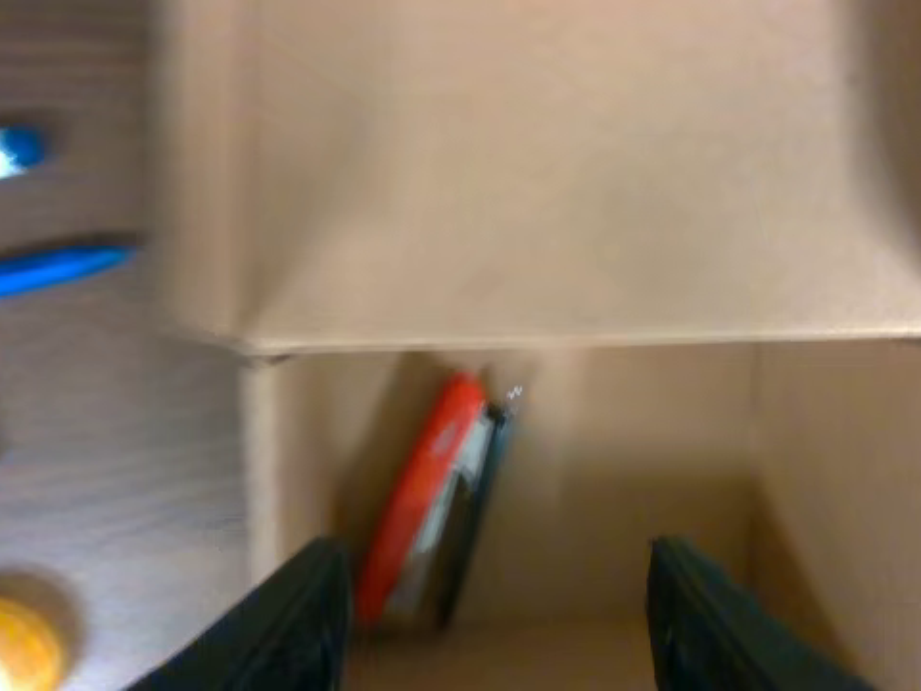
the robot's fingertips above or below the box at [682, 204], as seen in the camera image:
below
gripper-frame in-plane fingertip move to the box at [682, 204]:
right by 5 cm and up by 3 cm
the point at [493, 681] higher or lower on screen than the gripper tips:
lower
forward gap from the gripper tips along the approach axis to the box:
10 cm
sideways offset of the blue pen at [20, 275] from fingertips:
left by 18 cm
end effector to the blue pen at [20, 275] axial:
14 cm
